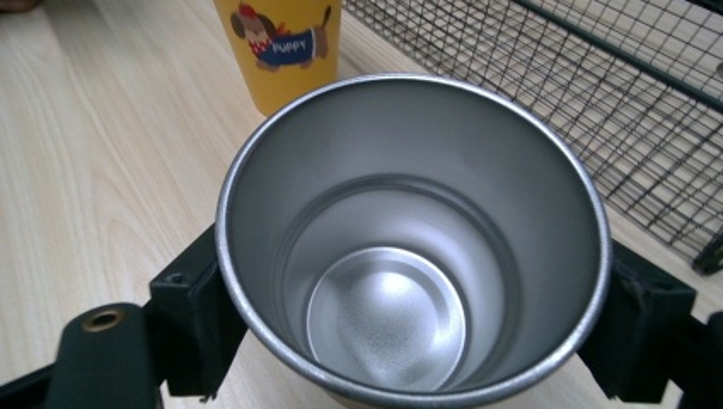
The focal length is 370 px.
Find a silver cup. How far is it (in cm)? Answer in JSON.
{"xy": [413, 239], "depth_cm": 12.5}
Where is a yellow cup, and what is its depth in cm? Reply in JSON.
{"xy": [282, 31], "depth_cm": 19.4}
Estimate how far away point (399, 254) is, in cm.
12.9
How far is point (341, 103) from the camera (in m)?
0.090
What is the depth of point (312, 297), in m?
0.120
